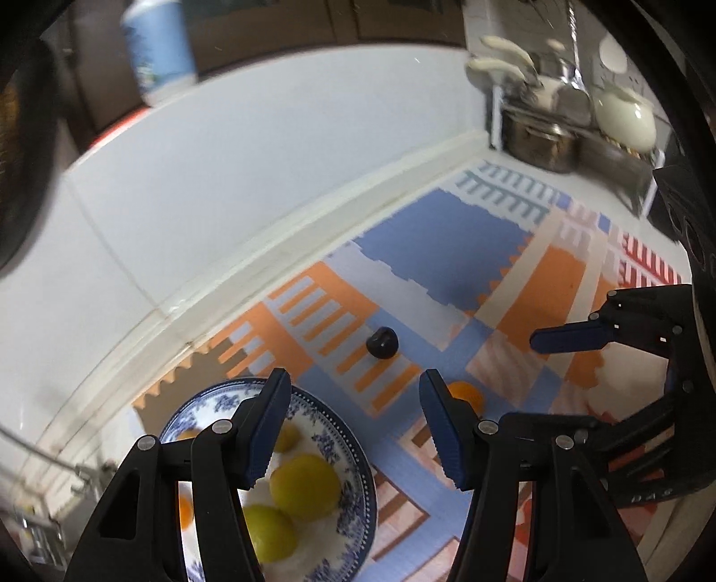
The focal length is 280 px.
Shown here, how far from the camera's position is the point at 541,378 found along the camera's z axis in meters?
0.195

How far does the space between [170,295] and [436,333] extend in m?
0.283

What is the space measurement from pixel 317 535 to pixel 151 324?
0.272 m

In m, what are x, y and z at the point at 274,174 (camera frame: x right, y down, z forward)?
(-0.088, -0.144, 0.273)

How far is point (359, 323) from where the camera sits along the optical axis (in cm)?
27.0

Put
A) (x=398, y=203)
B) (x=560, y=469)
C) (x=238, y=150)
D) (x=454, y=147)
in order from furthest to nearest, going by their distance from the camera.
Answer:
(x=454, y=147) > (x=398, y=203) > (x=238, y=150) > (x=560, y=469)

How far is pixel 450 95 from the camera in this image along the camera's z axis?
371mm

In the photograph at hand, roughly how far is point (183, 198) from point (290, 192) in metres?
0.127

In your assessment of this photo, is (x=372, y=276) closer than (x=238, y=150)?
No

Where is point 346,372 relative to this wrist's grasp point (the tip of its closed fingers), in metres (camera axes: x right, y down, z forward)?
(-0.007, 0.025, 0.106)

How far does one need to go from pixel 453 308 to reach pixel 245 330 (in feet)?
0.725

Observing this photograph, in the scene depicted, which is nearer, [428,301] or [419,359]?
[419,359]

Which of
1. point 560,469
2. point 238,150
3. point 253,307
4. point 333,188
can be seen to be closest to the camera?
point 560,469

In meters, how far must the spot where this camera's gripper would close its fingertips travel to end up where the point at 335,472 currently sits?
0.093

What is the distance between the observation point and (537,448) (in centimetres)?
6.4

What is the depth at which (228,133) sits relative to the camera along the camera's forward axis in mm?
211

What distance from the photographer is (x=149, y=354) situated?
9.89 inches

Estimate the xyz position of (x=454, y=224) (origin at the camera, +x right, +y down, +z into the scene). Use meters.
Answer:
(0.137, -0.109, 0.346)

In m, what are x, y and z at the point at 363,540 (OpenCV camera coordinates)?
(0.006, 0.158, 0.134)

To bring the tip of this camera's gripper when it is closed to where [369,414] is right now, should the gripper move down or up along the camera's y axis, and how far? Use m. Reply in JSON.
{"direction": "down", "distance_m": 0.054}

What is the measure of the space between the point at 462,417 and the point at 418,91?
44.8cm

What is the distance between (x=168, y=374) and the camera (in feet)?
0.835

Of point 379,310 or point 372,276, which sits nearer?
point 379,310

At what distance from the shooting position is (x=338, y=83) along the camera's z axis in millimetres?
249

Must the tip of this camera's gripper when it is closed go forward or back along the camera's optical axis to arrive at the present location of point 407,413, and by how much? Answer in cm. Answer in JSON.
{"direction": "forward", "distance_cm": 7.3}

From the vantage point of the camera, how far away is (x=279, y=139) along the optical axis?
0.251 m

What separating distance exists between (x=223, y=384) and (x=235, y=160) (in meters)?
0.222
